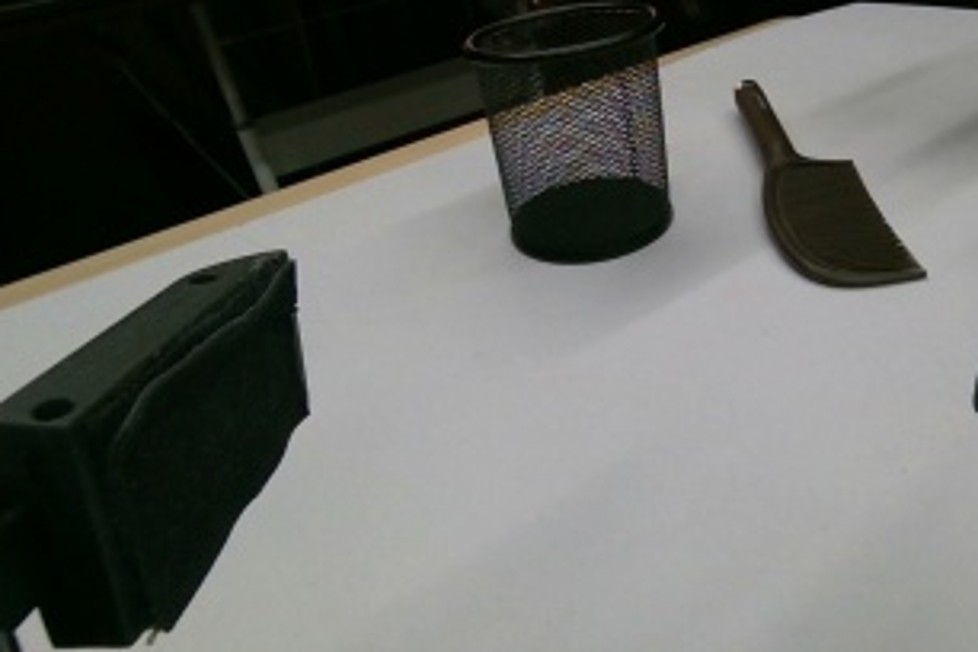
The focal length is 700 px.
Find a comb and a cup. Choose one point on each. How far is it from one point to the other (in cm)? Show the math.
Comb: pixel (822, 202), depth ~ 33.0 cm
Cup: pixel (576, 132), depth ~ 29.8 cm
Difference in the image plane ~ 11.9 cm
Depth difference = 33.0 - 29.8 = 3.2 cm
Straight-line distance = sqrt(difference in the image plane**2 + depth difference**2) = sqrt(11.9**2 + 3.2**2) = 12.3 cm
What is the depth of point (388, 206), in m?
0.416
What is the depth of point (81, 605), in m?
0.062
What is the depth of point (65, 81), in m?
1.381
